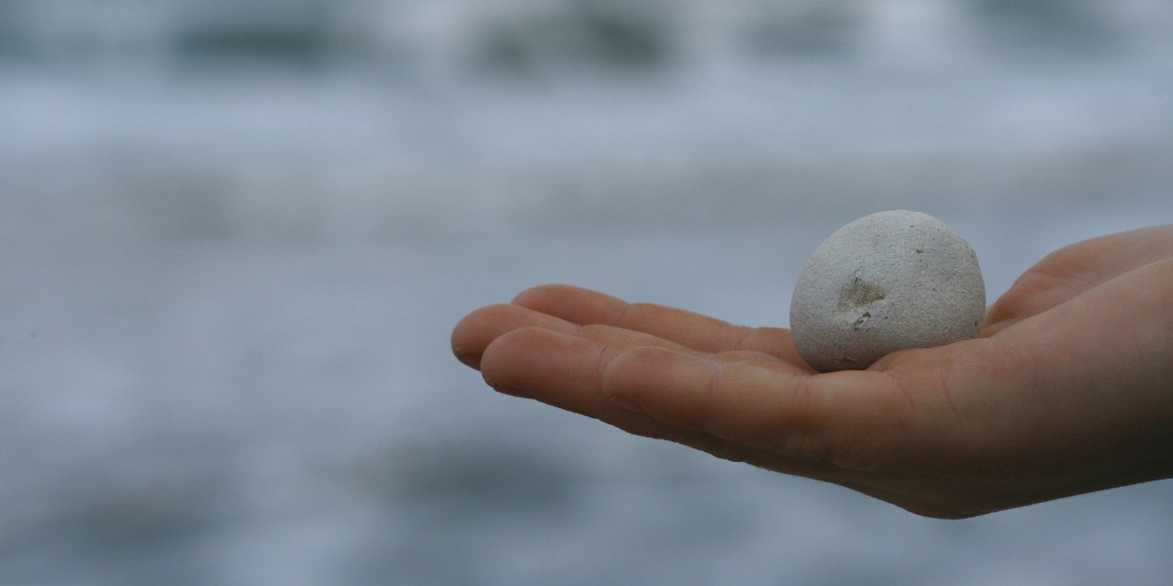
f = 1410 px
Please tell me the depth of the rounded pebble at (885, 292) as seen from the camera. (in inches) No need to be exact.
13
I need the length of the rounded pebble at (885, 292). (in inches) No need to be exact.
2
